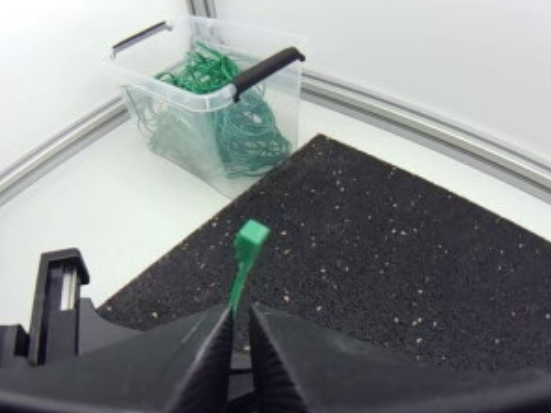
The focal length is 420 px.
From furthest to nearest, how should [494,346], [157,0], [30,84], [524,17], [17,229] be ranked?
[157,0] > [30,84] > [17,229] > [524,17] > [494,346]

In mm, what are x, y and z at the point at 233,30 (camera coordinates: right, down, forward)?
(-60, -262, 591)

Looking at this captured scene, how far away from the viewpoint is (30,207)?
61.3 cm

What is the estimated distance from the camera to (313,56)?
73.0cm

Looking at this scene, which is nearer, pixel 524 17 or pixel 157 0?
pixel 524 17

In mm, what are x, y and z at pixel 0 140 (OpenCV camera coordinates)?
(-478, -116, 622)

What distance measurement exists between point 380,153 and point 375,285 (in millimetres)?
243

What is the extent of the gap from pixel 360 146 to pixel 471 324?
33.1 centimetres

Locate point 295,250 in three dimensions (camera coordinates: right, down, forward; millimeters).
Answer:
(23, 50, 484)

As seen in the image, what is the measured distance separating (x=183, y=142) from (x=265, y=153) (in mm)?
112

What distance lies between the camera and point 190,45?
0.691 metres

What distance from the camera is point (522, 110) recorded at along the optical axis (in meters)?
0.507

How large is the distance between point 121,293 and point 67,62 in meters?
0.454

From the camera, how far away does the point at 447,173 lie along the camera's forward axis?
22.20 inches

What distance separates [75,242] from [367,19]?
0.549 m

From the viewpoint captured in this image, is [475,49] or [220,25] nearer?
[475,49]

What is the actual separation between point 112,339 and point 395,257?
375 mm

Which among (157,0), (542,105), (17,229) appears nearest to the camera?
(542,105)

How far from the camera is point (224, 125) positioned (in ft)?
1.616

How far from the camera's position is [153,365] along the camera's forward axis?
0.055 meters

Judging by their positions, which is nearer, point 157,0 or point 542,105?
point 542,105

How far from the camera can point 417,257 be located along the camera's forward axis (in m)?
0.455

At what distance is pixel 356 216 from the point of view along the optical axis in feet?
1.667
